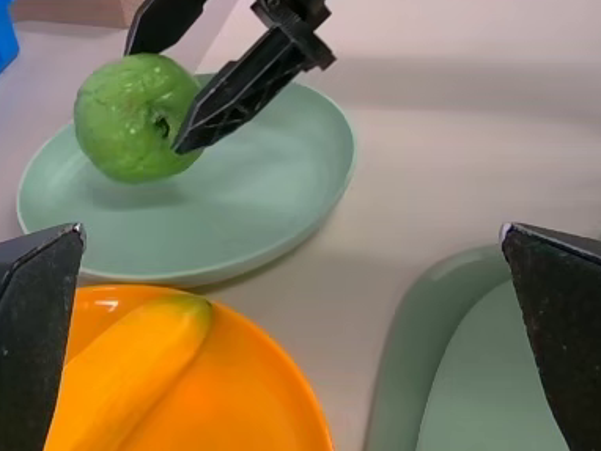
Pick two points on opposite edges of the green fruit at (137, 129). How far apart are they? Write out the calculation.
True size ≈ 6.5 cm
Endpoints: (137, 55), (137, 183)
Size in pixels = 183 - 55 = 128 px
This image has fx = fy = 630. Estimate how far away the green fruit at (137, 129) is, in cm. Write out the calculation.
Distance = focal length · true size / size in pixels = 630 · 6.5 / 128 = 32.0 cm
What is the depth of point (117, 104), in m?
0.305
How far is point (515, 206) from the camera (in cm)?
31.7
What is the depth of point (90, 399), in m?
0.231
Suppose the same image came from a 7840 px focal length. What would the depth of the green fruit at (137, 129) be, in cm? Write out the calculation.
Distance = focal length · true size / size in pixels = 7840 · 6.5 / 128 = 398.1 cm
